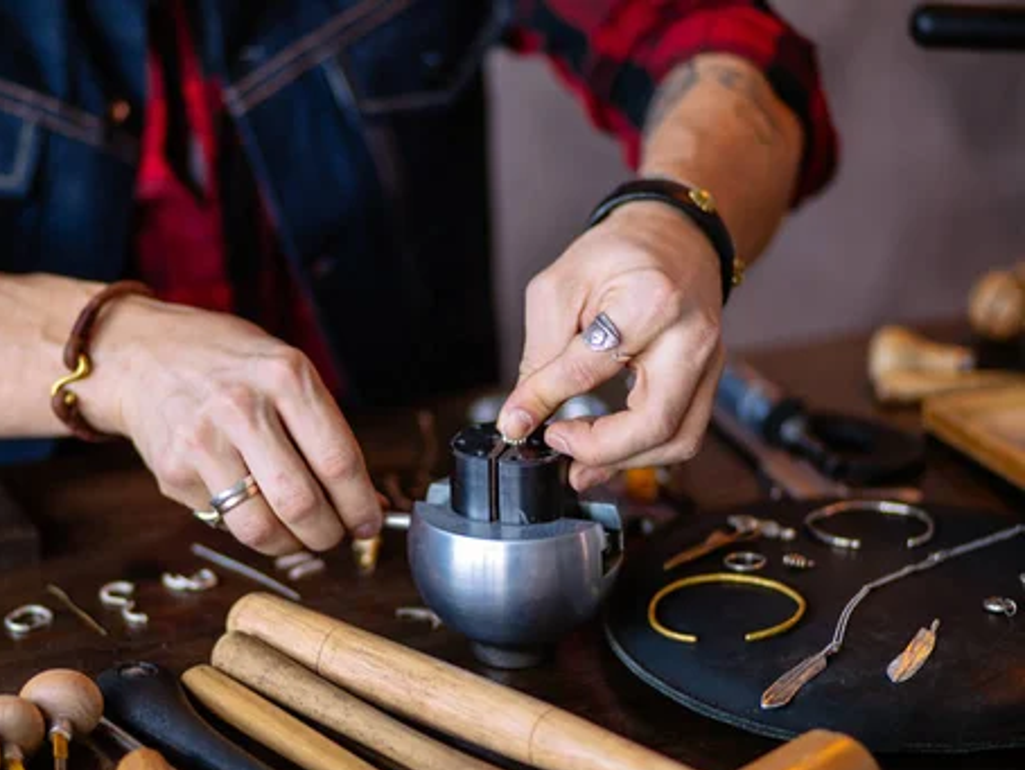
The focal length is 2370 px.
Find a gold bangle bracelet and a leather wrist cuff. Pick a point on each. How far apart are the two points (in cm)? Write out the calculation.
Gold bangle bracelet: at (734, 581), depth ≈ 92.7 cm
Leather wrist cuff: at (84, 362), depth ≈ 100.1 cm
Difference in the image plane ≈ 27.7 cm
Depth difference = 100.1 − 92.7 = 7.4 cm
Straight-line distance = √(difference in the image plane² + depth difference²) = √(27.7² + 7.4²) = 28.7 cm
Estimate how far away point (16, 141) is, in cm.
121.9
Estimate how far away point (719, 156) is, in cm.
111.5
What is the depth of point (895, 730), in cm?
82.1
